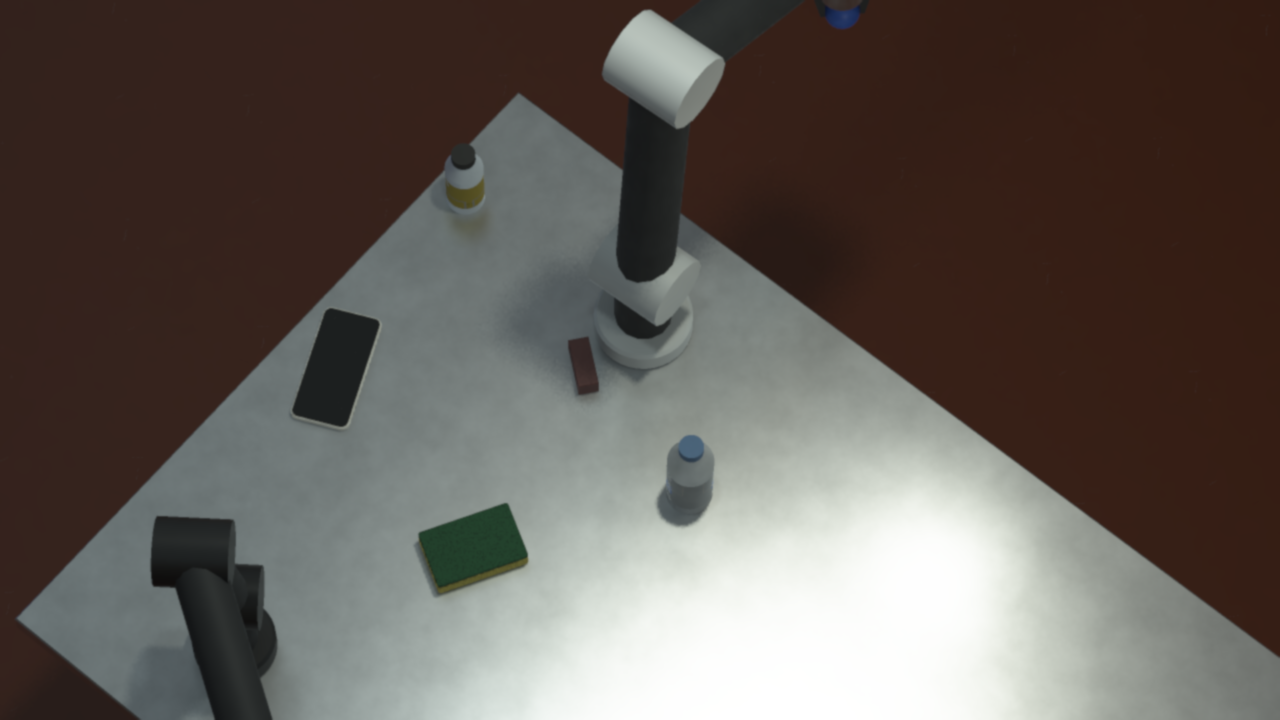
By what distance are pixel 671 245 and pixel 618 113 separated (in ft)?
3.77

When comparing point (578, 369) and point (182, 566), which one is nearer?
point (182, 566)

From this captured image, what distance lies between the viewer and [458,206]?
18.217 feet

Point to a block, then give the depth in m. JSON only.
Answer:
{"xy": [583, 365], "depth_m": 5.457}

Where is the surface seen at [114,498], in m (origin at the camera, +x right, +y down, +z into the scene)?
(-0.716, 0.189, 6.141)

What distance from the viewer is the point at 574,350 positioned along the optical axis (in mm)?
5466

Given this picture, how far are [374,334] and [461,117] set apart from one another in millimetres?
957

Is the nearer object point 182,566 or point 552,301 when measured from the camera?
point 182,566

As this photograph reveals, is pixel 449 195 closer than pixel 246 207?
Yes

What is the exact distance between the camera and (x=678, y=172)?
5.12 m

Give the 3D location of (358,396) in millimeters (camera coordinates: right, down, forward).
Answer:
(-341, 44, 5457)

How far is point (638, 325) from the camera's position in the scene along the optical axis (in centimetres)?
542.6

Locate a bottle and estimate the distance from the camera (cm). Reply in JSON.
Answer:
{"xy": [690, 475], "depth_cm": 531.0}

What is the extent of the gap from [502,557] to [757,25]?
74.7 centimetres

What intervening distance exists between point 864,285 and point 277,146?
85.3 cm

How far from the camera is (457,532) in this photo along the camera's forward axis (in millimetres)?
5364

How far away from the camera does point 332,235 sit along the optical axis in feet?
20.71

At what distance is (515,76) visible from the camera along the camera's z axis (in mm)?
6421

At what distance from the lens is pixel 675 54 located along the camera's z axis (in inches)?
193.60
